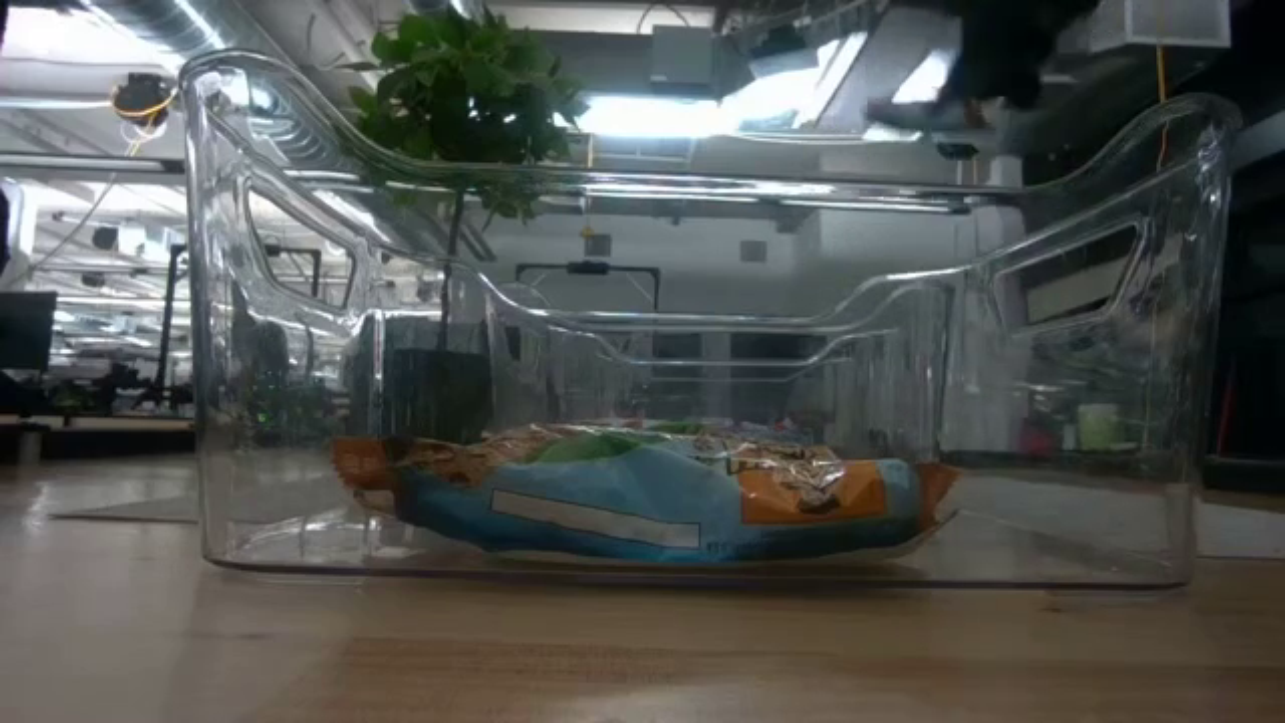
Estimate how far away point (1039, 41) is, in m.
0.538
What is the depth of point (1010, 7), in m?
0.495
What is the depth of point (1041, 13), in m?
0.474
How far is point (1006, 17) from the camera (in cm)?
50.4
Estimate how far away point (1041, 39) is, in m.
0.524
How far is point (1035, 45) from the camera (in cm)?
54.3
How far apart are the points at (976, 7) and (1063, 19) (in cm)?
7.4
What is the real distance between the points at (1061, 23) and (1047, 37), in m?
0.014
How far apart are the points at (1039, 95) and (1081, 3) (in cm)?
8.4
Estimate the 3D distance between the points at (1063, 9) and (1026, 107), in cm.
9.6
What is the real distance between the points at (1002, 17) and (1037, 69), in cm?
10.0
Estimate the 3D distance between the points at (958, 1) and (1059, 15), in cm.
8.5
